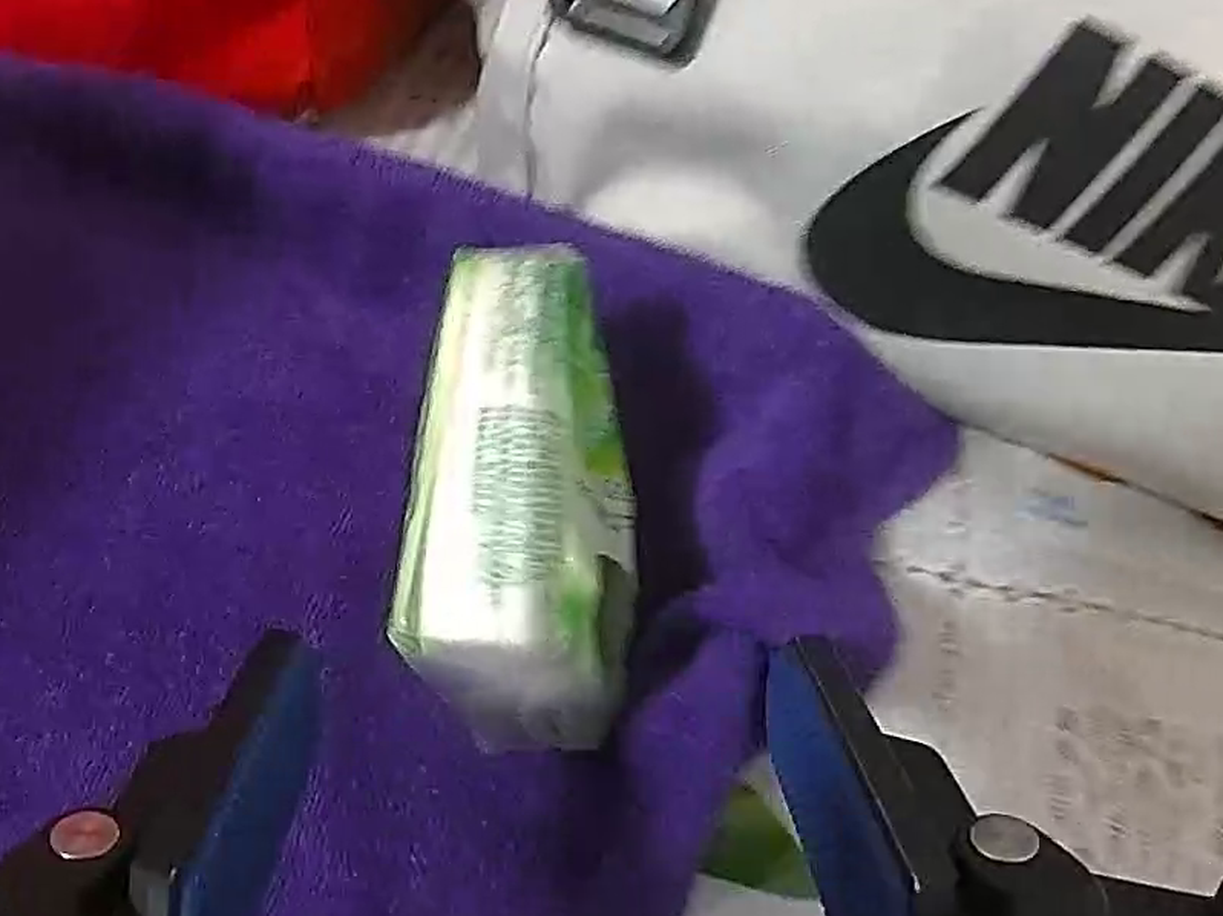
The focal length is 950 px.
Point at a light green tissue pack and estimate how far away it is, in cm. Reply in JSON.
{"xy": [511, 610], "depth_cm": 12.4}
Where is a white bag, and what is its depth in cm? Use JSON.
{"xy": [1167, 126], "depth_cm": 14.2}
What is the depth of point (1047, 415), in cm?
18.5
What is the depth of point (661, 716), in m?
0.143
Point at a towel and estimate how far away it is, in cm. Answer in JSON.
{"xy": [60, 395], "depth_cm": 20.3}
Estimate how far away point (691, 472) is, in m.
0.172
